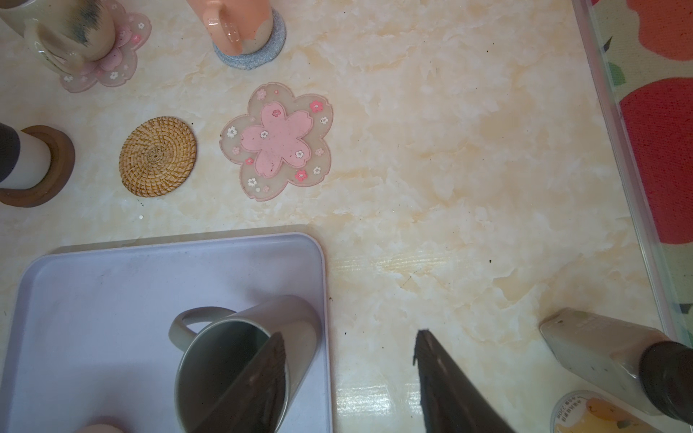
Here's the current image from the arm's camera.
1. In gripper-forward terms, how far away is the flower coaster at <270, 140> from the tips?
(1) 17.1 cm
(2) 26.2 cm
(2)
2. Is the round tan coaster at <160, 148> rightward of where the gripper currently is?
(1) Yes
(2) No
(2)
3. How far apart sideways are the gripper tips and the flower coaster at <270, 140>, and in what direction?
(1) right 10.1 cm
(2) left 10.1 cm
(2)
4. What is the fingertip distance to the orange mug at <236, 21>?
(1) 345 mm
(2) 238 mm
(1)
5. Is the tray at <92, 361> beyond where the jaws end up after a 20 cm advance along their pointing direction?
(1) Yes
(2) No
(2)
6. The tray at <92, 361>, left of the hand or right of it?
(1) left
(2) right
(1)
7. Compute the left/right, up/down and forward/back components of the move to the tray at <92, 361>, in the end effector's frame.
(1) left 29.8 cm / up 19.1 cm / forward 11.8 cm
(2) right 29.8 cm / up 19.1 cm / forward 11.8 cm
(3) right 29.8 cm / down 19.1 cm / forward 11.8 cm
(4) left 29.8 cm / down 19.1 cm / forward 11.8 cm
(4)
